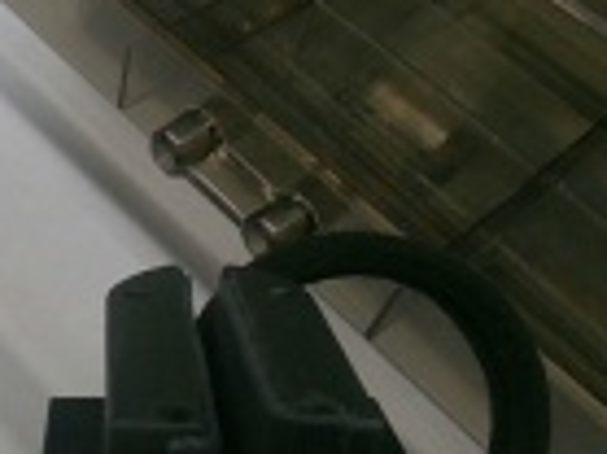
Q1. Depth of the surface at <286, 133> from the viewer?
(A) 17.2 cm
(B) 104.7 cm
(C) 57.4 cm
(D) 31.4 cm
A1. (A)

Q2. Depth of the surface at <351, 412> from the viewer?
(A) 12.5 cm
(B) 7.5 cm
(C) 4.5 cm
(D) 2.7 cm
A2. (B)

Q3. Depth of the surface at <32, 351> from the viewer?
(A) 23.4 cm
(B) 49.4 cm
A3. (A)

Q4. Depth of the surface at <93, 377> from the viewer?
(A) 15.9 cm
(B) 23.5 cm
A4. (B)

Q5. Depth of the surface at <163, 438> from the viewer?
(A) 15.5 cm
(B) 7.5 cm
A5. (B)

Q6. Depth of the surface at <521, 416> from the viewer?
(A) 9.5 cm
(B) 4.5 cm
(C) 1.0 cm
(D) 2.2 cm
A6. (A)

